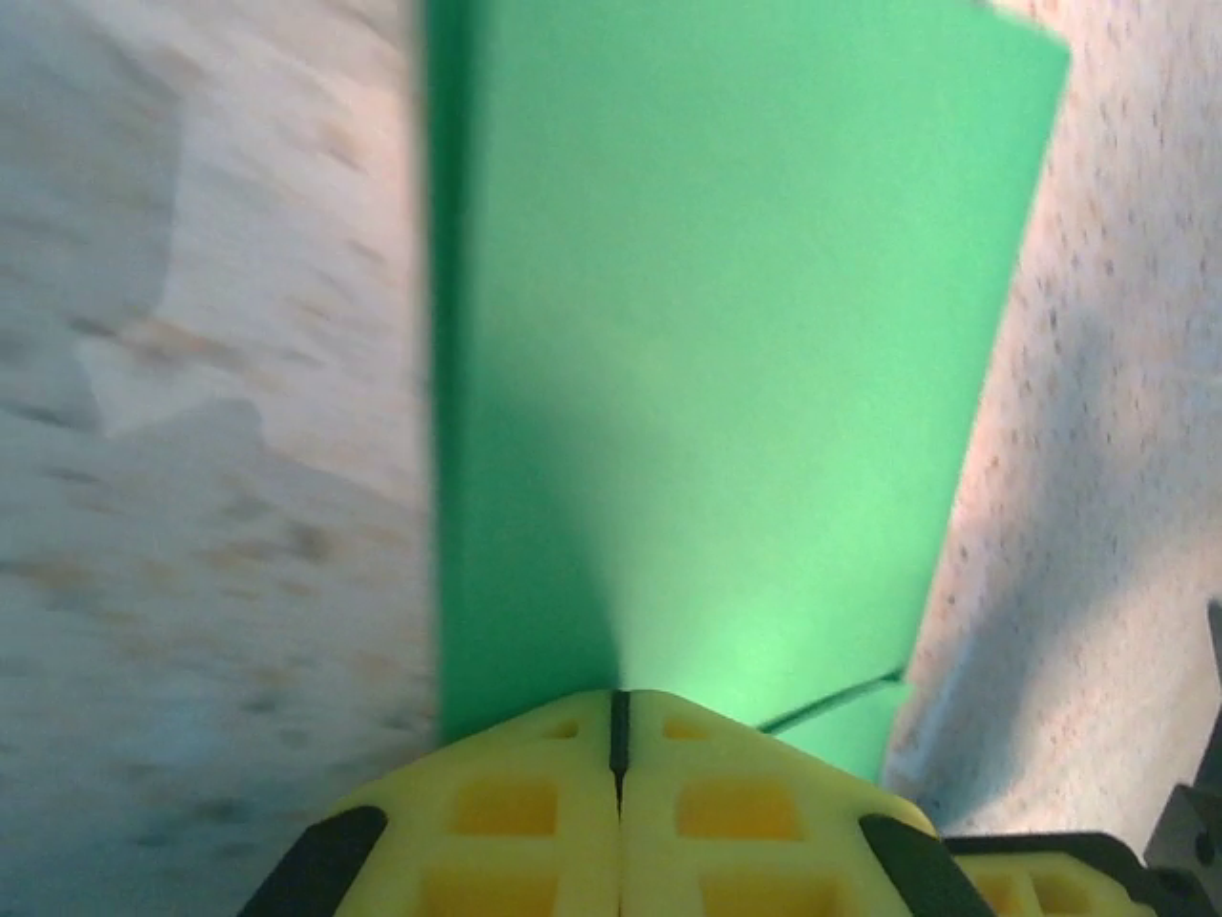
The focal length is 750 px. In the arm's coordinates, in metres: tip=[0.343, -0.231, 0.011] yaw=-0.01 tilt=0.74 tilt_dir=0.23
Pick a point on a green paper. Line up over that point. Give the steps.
Green paper: pixel (850, 734)
Spot straight below the gripper: (607, 720)
Error right in the picture ≈ 0.058 m
Error up in the picture ≈ -0.032 m
Picture right, in the arm's axes = (cos(yaw), sin(yaw)) = (cos(-0.01), sin(-0.01)) = (1.000, -0.010)
Picture up, in the arm's axes = (-sin(yaw), cos(yaw)) = (0.010, 1.000)
Move = error right * picture right + error up * picture up = 0.058 * (1.000, -0.010) + (-0.032) * (0.010, 1.000) = (0.058, -0.033) m
New position = tip + move = (0.343, -0.231) + (0.058, -0.033) = (0.401, -0.264) m
Distance to move = sqrt(0.058^2 + (-0.033)^2) = 0.067 m
Lined up to begin with (within 0.02 m)? 0.067 >= 0.02, so no
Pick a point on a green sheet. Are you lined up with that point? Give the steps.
Green sheet: pixel (728, 256)
Spot straight below the gripper: (607, 720)
Error right in the picture ≈ 0.017 m
Error up in the picture ≈ 0.056 m
Picture right, in the arm's axes = (cos(yaw), sin(yaw)) = (cos(-0.01), sin(-0.01)) = (1.000, -0.010)
Picture up, in the arm's axes = (-sin(yaw), cos(yaw)) = (0.010, 1.000)
Move = error right * picture right + error up * picture up = 0.017 * (1.000, -0.010) + 0.056 * (0.010, 1.000) = (0.018, 0.056) m
New position = tip + move = (0.343, -0.231) + (0.018, 0.056) = (0.361, -0.175) m
Distance to move = sqrt(0.018^2 + 0.056^2) = 0.059 m
Lined up (within 0.02 m)? 0.059 >= 0.02, so no
